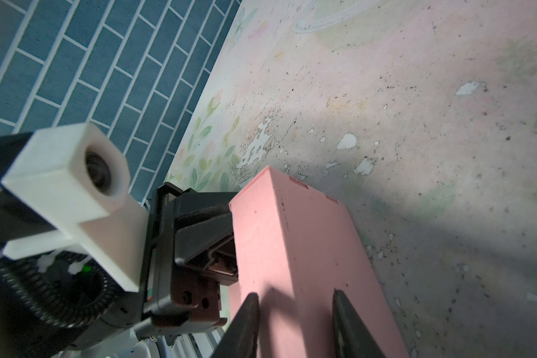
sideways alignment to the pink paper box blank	Right by 0.005 metres.
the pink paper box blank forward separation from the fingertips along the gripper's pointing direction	0.014 metres.
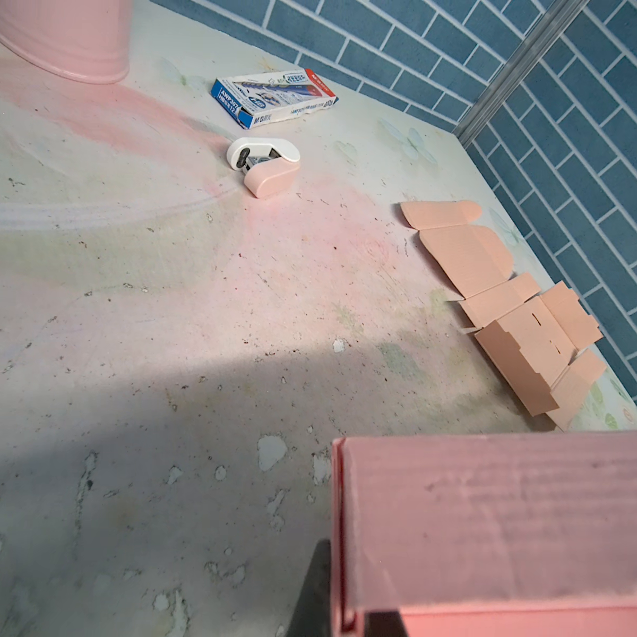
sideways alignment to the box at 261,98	Left by 0.080 metres.
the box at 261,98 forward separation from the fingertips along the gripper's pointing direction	0.391 metres.
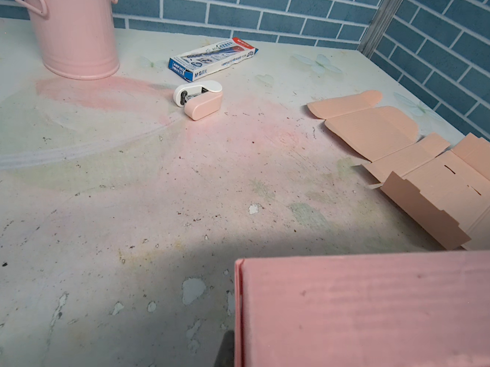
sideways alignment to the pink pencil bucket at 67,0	Left by 0.185 metres.
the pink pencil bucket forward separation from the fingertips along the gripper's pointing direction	0.274 metres.
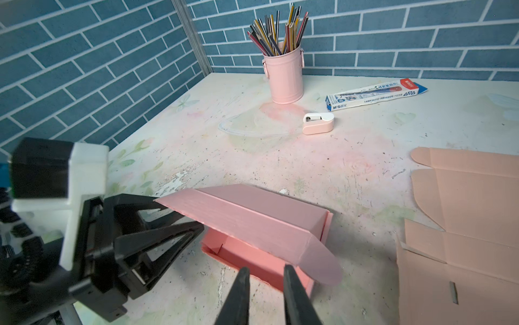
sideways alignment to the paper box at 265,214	Right by 0.004 metres.
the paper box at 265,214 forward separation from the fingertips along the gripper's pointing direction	0.073 metres.
